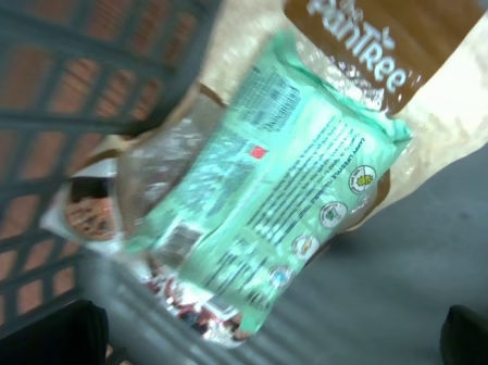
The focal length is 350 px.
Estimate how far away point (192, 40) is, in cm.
18.3
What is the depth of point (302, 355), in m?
0.225
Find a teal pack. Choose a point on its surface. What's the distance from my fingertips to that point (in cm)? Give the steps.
Where the fingertips would meet: at (267, 321), depth ≈ 9.5 cm
Teal pack: at (302, 148), depth ≈ 14.4 cm
Forward = object depth - fingertip depth = 14.4 - 9.5 = 4.9 cm
Right of the fingertips ≈ 1.4 cm
Down from the fingertips ≈ -5.3 cm
Straight-line distance = sqrt(forward^2 + right^2 + down^2) = sqrt(4.9^2 + 1.4^2 + (-5.3)^2) = 7.4 cm
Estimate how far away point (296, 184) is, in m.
0.149
